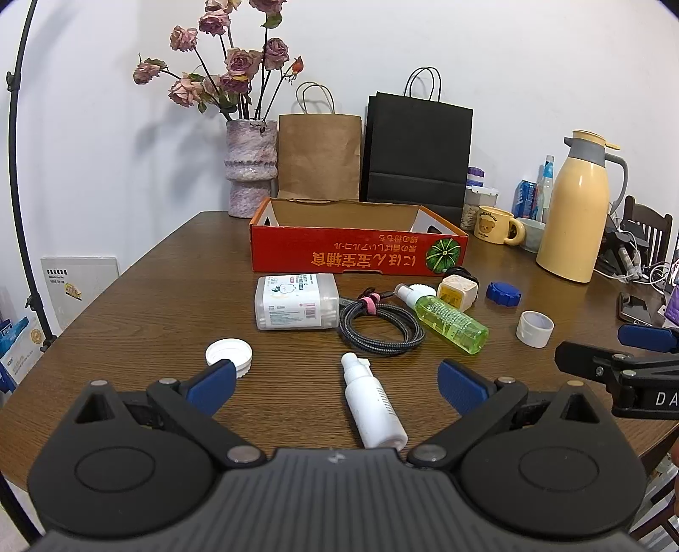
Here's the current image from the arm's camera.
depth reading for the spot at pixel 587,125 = 75.3cm
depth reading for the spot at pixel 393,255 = 46.0cm
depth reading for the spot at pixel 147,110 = 68.5cm
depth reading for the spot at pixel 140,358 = 25.6cm
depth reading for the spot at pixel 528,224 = 72.1cm
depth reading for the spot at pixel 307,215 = 64.7cm
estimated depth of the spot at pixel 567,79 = 68.5cm
